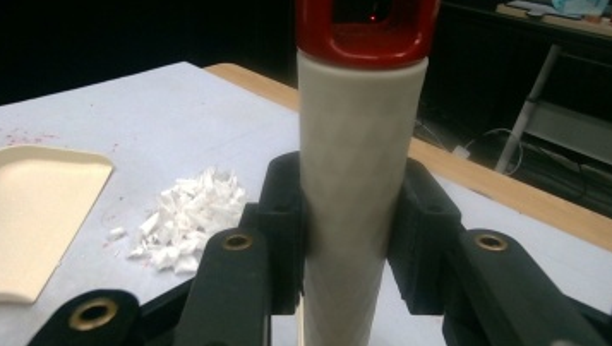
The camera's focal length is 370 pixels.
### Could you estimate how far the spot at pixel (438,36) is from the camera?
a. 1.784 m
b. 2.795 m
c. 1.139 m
a. 1.784 m

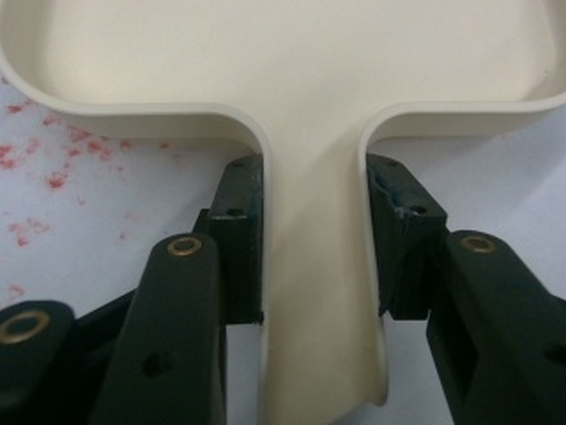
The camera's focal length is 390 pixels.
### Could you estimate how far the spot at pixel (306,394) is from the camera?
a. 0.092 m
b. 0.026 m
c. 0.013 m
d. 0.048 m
a. 0.092 m

